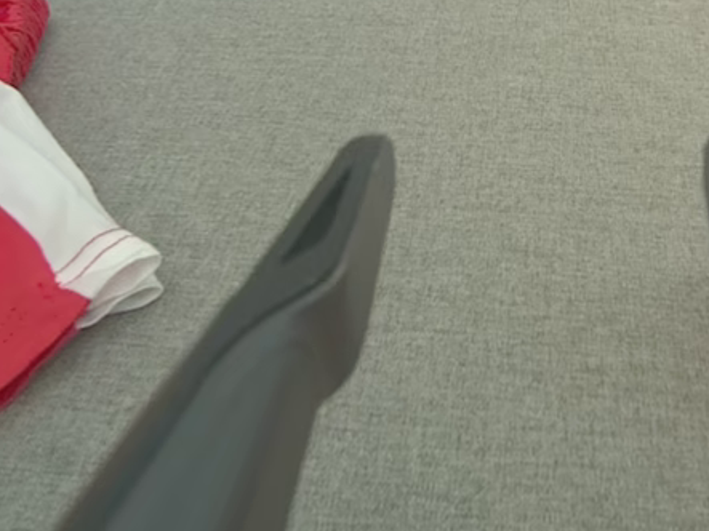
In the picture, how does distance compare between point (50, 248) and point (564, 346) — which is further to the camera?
point (50, 248)

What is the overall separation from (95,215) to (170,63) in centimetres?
9.8

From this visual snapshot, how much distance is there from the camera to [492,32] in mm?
303

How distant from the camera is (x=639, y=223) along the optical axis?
0.232 meters

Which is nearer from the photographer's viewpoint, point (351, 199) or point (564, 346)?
point (351, 199)

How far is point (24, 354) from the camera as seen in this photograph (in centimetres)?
21.8

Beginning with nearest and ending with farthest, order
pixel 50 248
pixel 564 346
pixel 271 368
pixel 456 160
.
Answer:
1. pixel 271 368
2. pixel 564 346
3. pixel 50 248
4. pixel 456 160

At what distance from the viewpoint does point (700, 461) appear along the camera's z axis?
189mm

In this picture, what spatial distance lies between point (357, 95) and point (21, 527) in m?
0.162

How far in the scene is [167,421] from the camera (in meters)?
0.073

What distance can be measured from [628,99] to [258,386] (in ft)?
0.757

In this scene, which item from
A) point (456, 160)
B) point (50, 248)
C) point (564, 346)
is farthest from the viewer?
point (456, 160)

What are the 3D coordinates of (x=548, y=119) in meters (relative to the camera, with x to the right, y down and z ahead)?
(0.067, -0.051, 0.266)

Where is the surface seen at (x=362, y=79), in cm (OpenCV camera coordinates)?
(0.2, -7.0, 29.2)

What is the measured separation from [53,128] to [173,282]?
92 millimetres

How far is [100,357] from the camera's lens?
230mm

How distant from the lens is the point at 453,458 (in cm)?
20.0

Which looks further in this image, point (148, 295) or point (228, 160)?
point (228, 160)

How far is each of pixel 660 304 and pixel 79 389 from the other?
0.511 ft

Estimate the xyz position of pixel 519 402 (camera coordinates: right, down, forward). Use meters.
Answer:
(0.042, 0.035, 0.205)

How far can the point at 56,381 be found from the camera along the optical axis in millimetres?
228

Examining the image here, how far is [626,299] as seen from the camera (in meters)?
0.217

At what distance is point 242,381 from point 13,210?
0.193m
